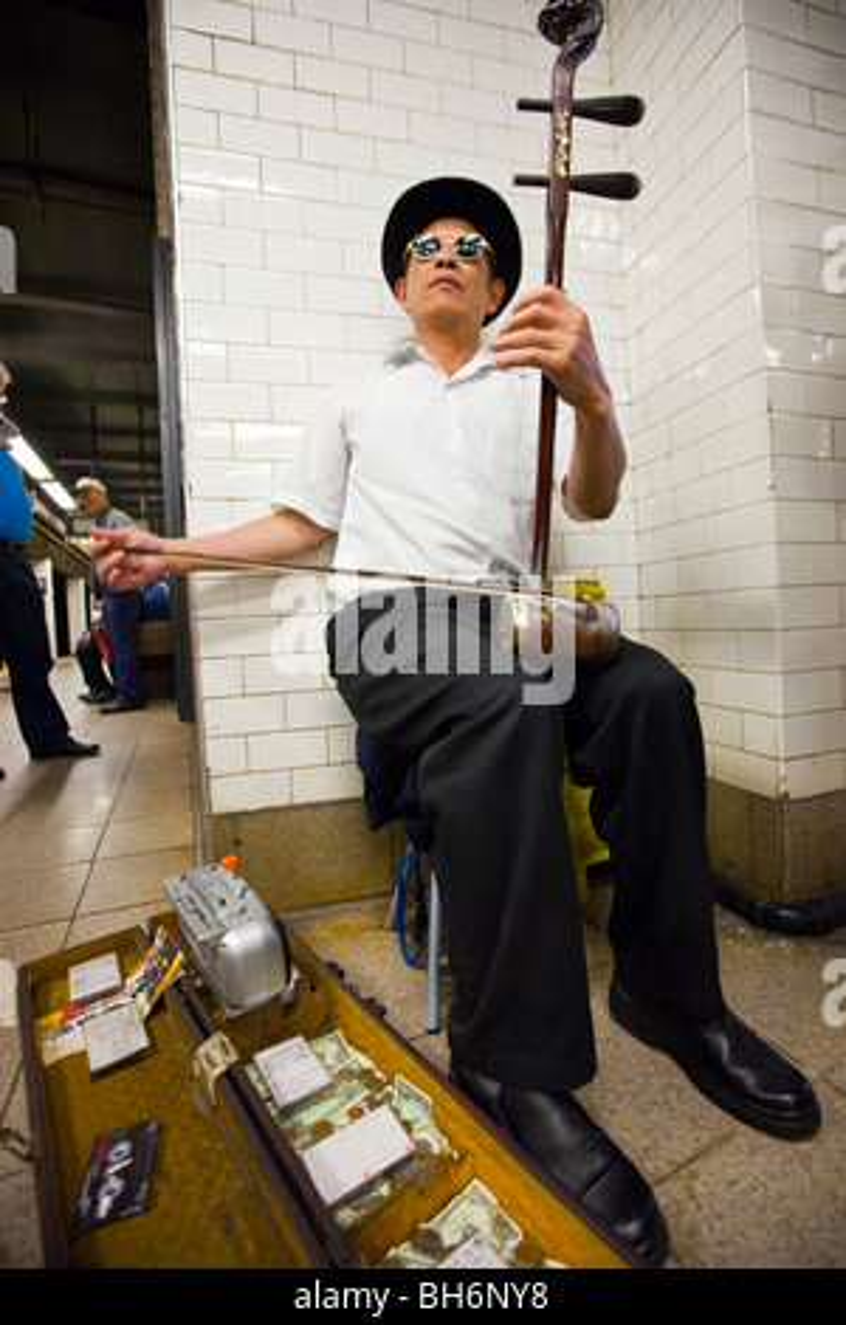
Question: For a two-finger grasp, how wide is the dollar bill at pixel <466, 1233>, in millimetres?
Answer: Roughly 62 millimetres

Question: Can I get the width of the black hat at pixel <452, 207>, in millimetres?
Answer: Roughly 251 millimetres

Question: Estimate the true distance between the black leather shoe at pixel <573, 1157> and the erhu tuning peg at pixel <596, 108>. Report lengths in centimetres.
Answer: Roughly 125.2 centimetres

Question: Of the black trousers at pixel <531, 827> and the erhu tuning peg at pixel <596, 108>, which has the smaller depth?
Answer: The black trousers

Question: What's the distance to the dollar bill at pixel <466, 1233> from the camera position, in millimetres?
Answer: Roughly 612 millimetres

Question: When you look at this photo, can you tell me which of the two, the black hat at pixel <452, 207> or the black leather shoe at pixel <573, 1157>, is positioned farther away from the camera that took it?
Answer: The black hat

